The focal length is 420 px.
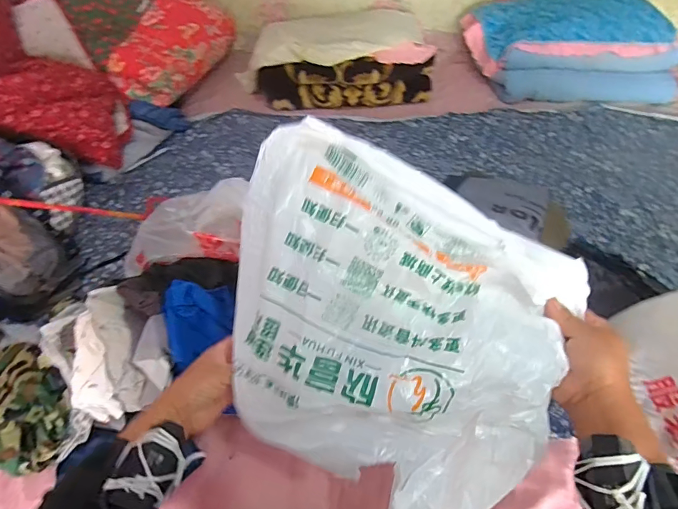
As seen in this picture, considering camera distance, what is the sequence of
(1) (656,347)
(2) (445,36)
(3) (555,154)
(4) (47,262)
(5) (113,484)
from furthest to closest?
1. (2) (445,36)
2. (3) (555,154)
3. (4) (47,262)
4. (1) (656,347)
5. (5) (113,484)

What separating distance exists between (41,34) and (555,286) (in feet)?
5.184

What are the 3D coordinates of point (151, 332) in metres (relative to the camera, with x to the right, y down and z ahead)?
(-0.273, 0.115, 0.612)

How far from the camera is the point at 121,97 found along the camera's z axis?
4.308ft

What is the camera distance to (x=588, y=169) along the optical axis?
120.7 cm

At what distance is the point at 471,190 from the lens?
913 mm

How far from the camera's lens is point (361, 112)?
4.924 feet

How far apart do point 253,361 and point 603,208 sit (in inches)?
40.81

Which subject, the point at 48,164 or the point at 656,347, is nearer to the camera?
the point at 656,347

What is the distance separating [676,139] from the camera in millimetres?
1295

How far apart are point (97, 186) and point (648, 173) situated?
154.8 centimetres

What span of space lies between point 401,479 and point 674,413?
39.0 cm

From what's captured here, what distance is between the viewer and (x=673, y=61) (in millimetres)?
1408

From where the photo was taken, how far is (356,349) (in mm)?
373

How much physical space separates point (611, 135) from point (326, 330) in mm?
1373

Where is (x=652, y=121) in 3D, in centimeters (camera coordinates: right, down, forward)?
(104.8, -44.3, 139.5)

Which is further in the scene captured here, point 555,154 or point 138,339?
point 555,154

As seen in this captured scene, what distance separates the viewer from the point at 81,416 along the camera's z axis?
2.044 feet

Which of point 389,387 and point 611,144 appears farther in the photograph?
point 611,144

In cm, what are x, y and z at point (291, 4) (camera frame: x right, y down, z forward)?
(-19.9, -104.7, 179.6)

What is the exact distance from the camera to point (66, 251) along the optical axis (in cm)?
94.6

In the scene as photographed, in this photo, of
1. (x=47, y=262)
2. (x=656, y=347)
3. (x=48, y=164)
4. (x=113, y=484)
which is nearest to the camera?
(x=113, y=484)

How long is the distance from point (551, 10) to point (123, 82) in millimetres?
1427
